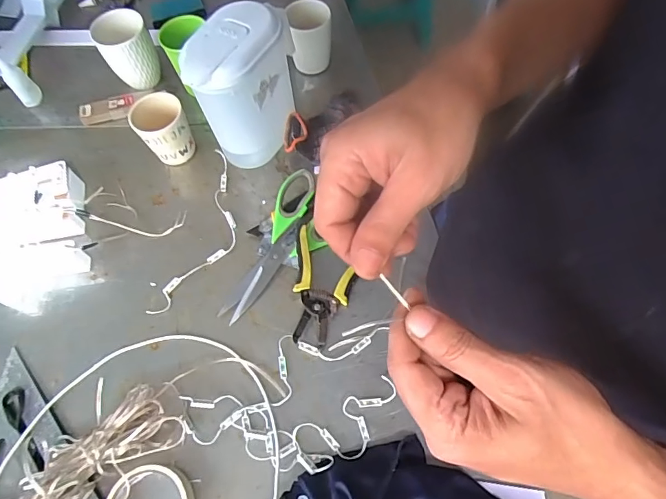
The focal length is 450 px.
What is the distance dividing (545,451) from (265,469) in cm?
37.4

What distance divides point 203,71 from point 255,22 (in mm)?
93

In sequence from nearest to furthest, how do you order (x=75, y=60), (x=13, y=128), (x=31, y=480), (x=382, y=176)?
(x=382, y=176)
(x=31, y=480)
(x=13, y=128)
(x=75, y=60)

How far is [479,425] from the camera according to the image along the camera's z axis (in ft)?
0.702

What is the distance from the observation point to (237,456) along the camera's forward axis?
0.512 metres

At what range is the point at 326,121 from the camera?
0.697 meters

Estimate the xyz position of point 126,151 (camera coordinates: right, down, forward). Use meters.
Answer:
(-0.328, -0.156, 0.722)

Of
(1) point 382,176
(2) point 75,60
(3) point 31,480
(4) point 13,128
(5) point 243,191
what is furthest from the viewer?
(2) point 75,60

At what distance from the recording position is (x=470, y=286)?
36.8 centimetres

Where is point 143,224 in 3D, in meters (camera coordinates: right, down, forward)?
(-0.278, -0.037, 0.665)

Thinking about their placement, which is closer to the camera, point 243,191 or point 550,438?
point 550,438

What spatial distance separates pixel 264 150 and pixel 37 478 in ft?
1.583

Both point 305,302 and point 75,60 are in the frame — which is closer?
point 305,302

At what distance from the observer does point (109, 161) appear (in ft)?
2.332

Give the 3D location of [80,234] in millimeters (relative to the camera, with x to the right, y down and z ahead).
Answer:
(-367, -22, 660)

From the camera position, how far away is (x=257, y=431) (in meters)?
0.511

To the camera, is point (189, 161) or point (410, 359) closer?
point (410, 359)

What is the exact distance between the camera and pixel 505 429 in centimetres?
20.9

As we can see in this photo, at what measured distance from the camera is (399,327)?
239 mm

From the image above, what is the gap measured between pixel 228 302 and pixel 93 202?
281 mm

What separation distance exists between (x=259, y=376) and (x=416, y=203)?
37.8cm

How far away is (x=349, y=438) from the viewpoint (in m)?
0.506

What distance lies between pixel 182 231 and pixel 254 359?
0.217 meters
